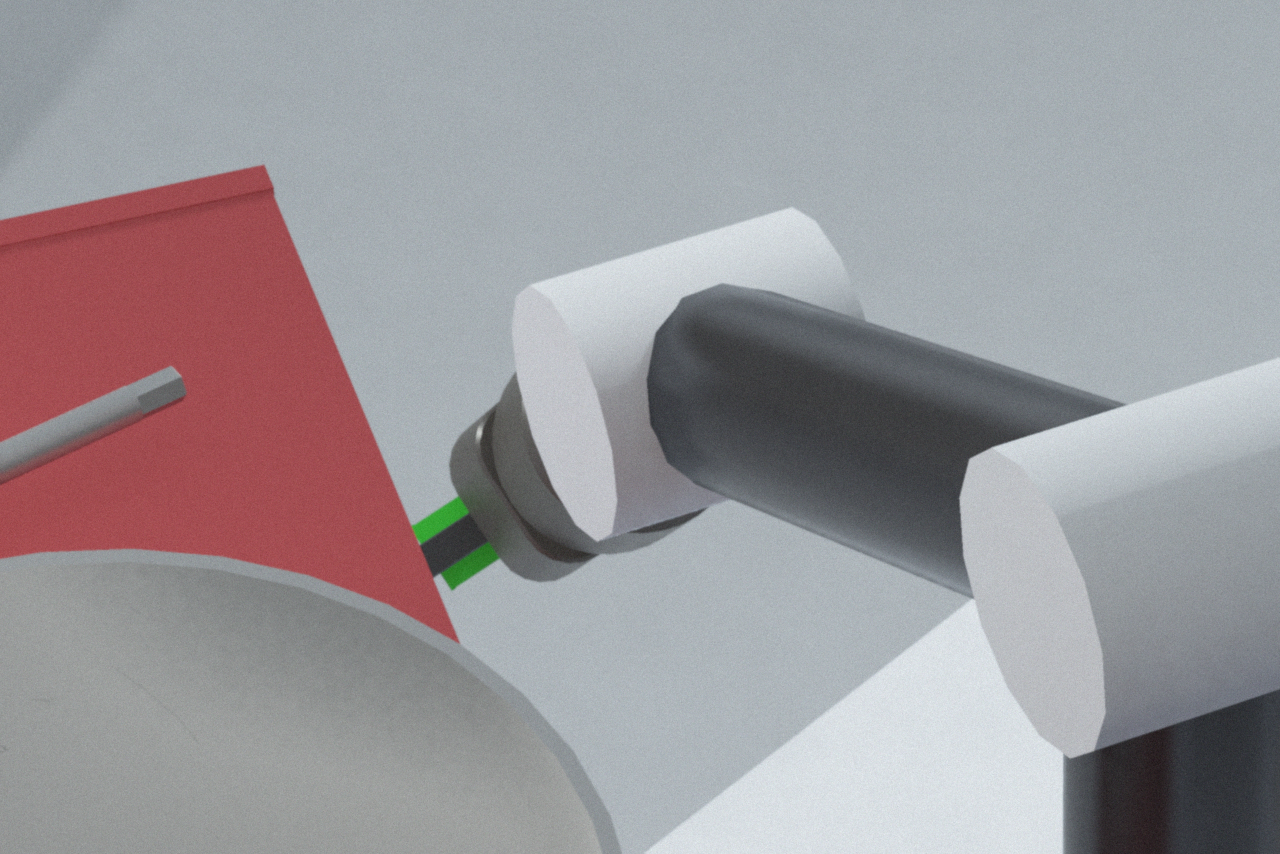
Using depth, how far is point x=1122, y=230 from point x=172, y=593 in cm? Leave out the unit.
229
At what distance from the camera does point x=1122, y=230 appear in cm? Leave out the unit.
318
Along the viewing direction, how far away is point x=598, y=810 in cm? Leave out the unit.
88
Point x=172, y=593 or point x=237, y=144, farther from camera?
point x=237, y=144
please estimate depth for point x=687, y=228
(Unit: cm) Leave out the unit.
319
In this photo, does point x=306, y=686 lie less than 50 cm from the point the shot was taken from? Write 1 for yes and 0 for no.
0
